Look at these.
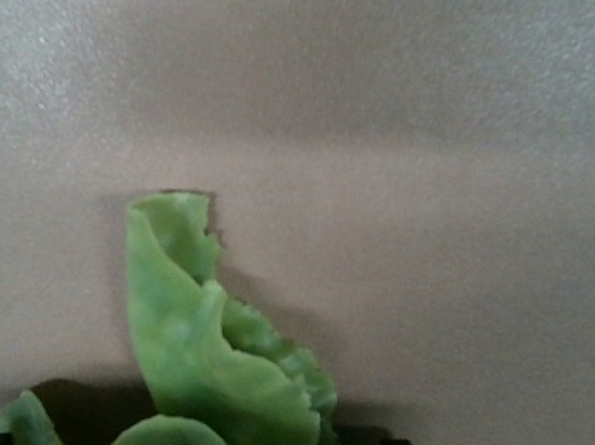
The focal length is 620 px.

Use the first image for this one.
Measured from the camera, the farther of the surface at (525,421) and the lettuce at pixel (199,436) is the surface at (525,421).
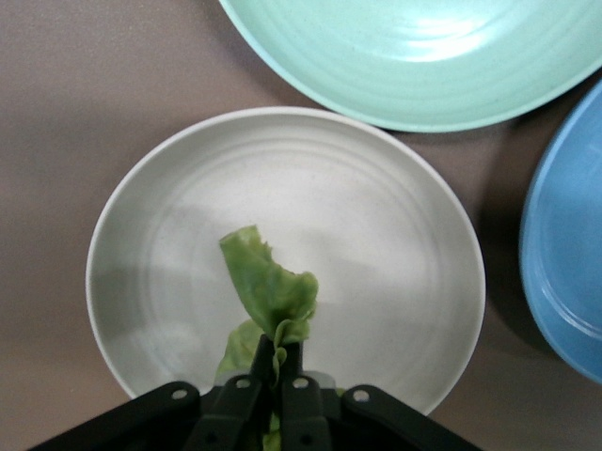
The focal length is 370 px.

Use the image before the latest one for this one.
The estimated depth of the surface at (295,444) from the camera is 12.7 centimeters.
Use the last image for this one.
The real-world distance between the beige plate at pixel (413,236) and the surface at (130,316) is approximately 15.2 centimeters.
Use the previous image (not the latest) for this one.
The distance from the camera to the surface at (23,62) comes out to 12.1 centimeters.
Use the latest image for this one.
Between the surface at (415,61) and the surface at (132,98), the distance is 13.4 centimeters.
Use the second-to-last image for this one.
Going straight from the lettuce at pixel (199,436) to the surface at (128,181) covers 5.5 centimeters.
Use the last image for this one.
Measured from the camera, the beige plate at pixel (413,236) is 17.9 centimeters away.
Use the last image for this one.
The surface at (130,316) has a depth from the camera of 19.2 centimeters.
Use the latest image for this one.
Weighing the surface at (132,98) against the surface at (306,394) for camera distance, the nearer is the surface at (306,394).
